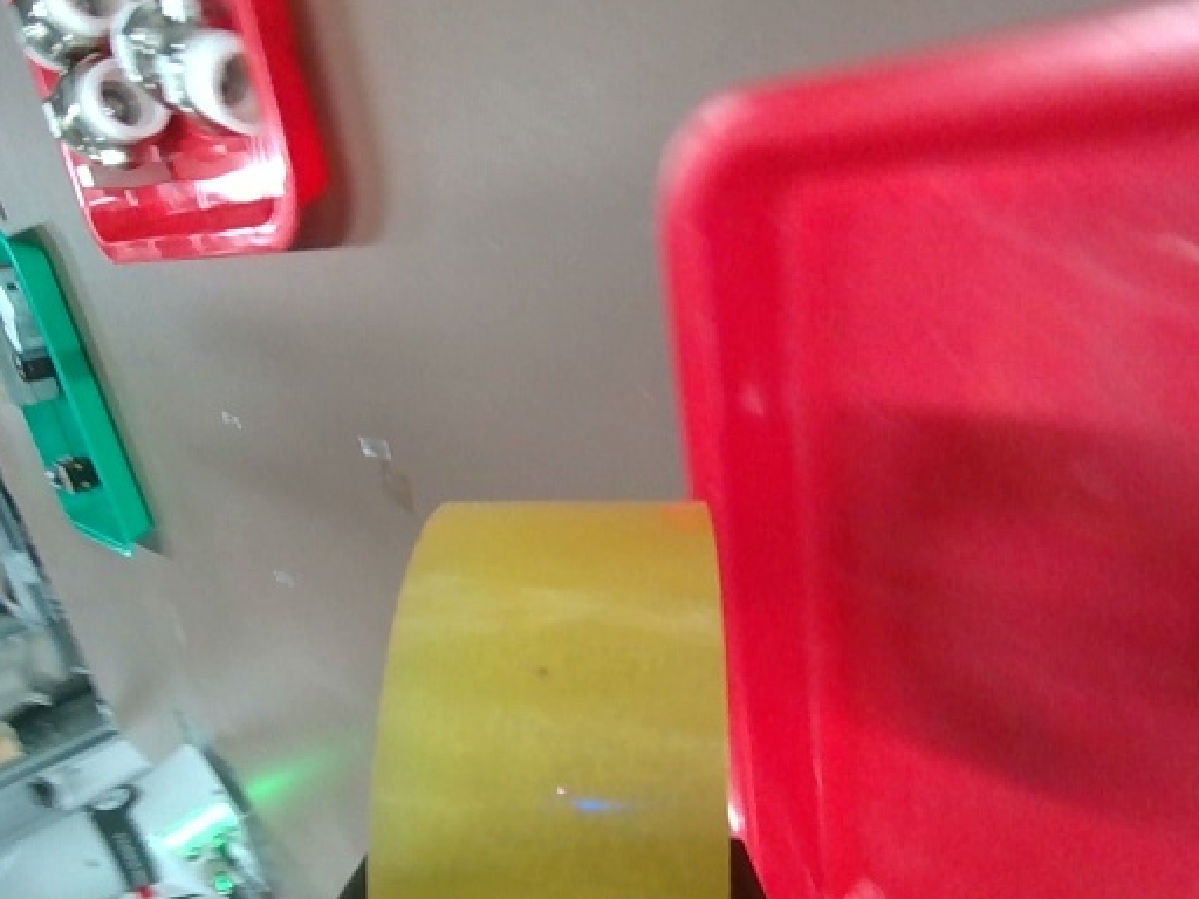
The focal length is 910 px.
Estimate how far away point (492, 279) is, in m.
0.379
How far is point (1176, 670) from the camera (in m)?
0.234
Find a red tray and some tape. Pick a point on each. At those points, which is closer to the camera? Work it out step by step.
Red tray: pixel (1022, 298), depth ≈ 22.6 cm
Tape: pixel (546, 860), depth ≈ 12.3 cm
Depths: 12.3 < 22.6
Answer: tape
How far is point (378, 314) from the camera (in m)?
0.454
